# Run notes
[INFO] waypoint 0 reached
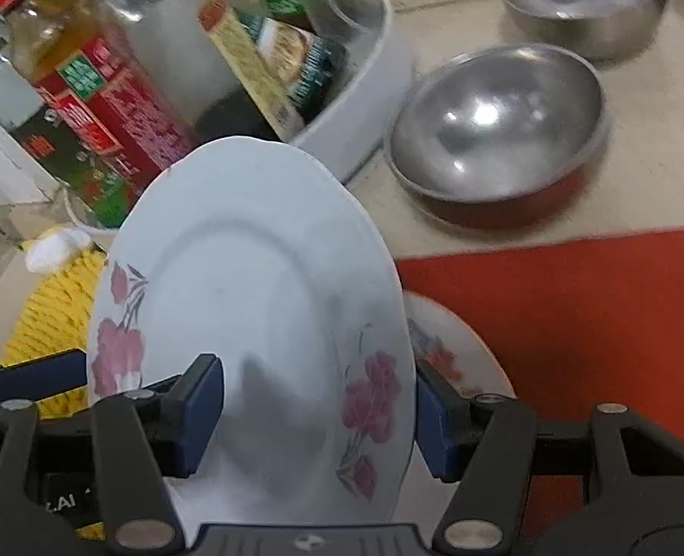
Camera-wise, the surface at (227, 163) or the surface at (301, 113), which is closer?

surface at (227, 163)

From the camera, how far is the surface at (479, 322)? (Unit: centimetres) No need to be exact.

26

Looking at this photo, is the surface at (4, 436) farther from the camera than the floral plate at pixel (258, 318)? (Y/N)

N

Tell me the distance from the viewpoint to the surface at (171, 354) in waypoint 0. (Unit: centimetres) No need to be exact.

19

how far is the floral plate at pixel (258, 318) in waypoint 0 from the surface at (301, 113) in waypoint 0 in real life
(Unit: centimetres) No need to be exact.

22

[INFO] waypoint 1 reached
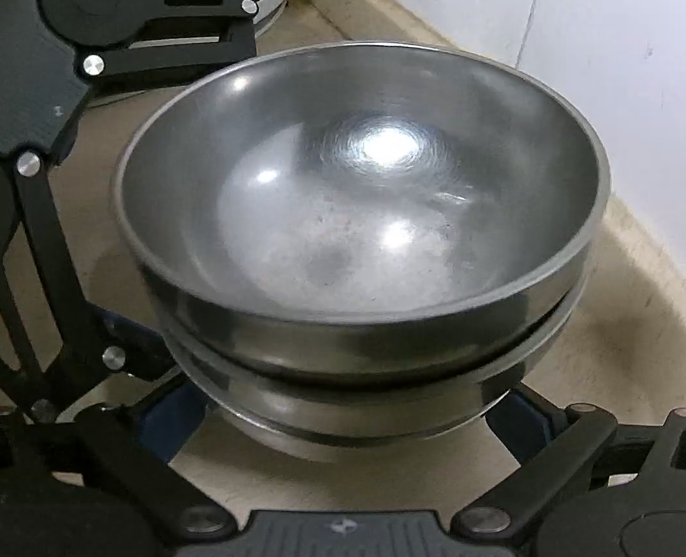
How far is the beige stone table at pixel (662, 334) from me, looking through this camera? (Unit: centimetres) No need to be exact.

16

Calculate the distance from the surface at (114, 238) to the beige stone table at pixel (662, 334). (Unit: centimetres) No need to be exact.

24

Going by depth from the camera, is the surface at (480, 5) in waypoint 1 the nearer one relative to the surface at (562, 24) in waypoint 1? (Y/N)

N

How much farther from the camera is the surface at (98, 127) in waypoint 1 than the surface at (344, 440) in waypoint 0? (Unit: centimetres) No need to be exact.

12

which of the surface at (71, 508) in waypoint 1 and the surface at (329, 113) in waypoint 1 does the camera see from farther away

surface at (329, 113) in waypoint 1

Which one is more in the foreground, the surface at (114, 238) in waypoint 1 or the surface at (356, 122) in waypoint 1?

surface at (356, 122) in waypoint 1

